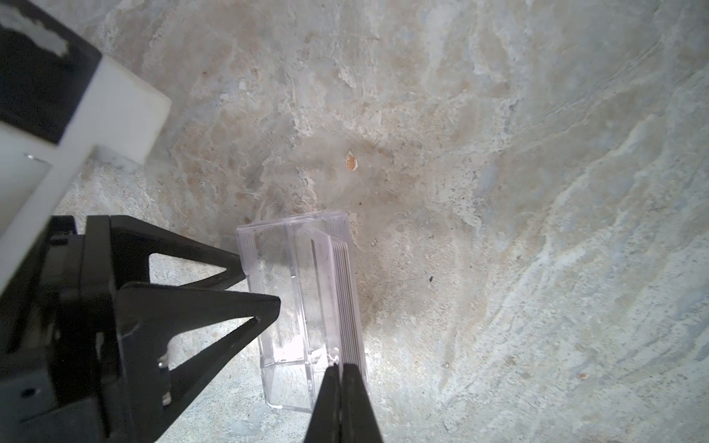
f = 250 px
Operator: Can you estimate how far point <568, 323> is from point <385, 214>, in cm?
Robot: 13.7
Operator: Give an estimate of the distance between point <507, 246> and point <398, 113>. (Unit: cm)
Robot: 10.9
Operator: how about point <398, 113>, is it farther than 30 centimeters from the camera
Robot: nope
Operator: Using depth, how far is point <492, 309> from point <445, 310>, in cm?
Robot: 3.0
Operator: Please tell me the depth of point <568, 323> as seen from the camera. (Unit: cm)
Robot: 16.3
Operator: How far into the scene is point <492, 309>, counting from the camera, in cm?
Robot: 16.9
